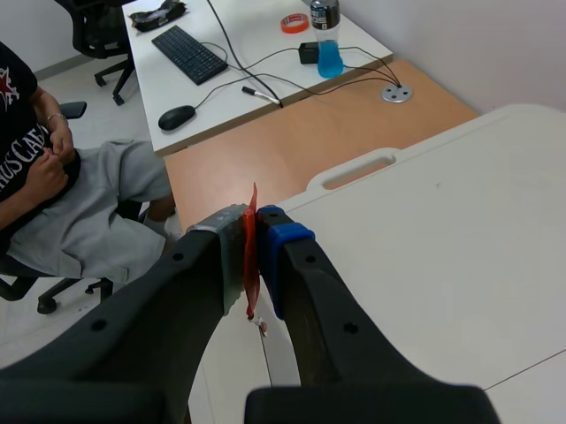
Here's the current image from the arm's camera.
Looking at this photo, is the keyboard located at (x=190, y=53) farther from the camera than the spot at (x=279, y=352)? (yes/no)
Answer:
yes
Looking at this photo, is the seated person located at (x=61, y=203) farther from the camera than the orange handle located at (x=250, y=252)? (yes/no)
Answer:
yes
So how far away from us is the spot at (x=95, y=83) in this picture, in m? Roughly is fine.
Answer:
2.71 m
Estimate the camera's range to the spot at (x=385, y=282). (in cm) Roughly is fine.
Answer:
36 cm
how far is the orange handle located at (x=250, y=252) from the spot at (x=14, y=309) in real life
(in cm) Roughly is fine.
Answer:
201 cm
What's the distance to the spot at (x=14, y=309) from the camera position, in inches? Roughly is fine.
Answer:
63 in
